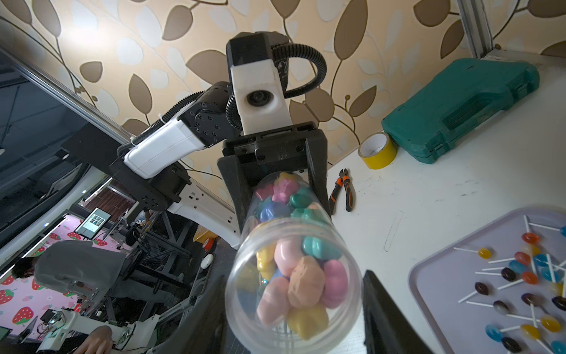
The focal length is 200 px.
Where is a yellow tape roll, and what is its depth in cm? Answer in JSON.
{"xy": [380, 148], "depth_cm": 55.9}
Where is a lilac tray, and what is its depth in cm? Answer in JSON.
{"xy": [443, 278], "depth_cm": 31.2}
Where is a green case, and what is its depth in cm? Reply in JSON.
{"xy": [476, 87], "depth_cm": 41.6}
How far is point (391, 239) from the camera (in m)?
0.407
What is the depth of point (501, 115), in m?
0.396
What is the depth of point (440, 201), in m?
0.382
